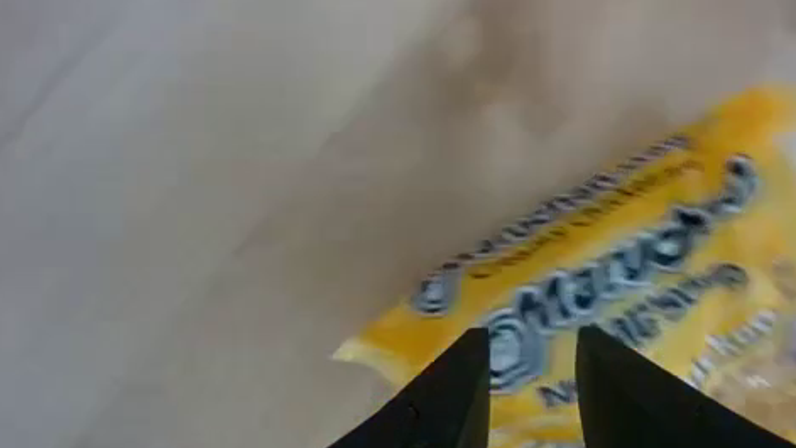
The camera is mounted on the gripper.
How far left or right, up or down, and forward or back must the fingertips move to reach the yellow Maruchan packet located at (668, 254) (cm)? 3.7 to the right, 0.8 up and 3.2 forward
